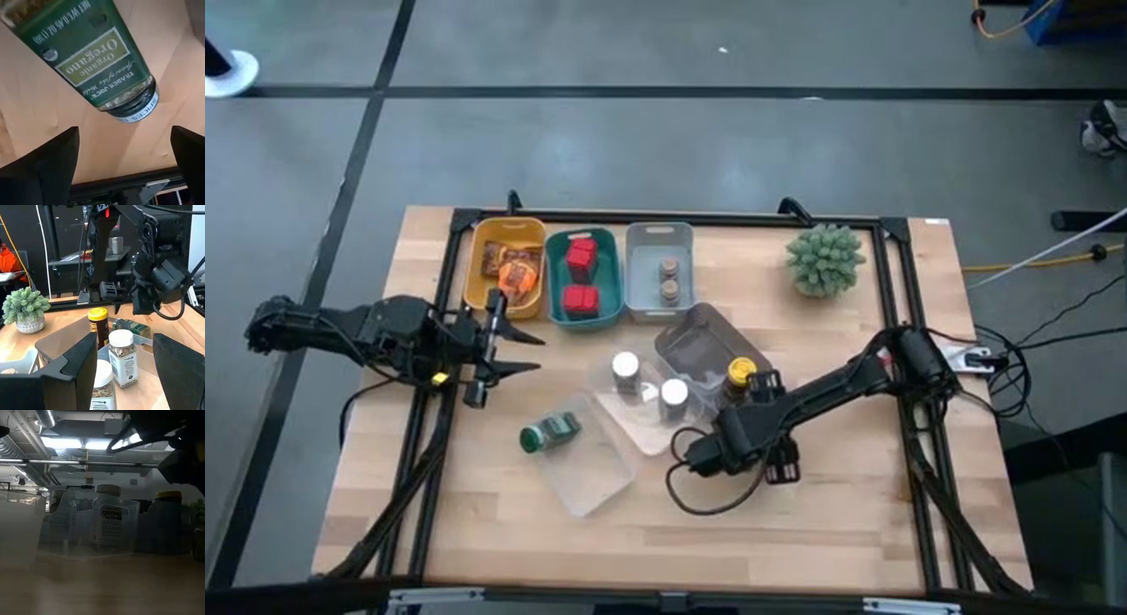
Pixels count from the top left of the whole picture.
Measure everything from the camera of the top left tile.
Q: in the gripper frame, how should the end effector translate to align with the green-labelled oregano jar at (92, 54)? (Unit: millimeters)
Left 18 millimetres, up 46 millimetres
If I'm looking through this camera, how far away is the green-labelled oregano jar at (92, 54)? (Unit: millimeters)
90 millimetres
